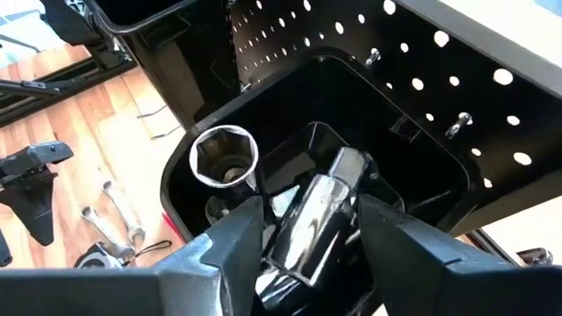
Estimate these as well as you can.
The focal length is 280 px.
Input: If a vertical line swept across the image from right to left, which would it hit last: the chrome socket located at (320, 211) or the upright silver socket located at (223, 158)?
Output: the upright silver socket
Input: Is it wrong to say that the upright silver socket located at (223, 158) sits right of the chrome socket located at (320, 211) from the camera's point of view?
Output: yes
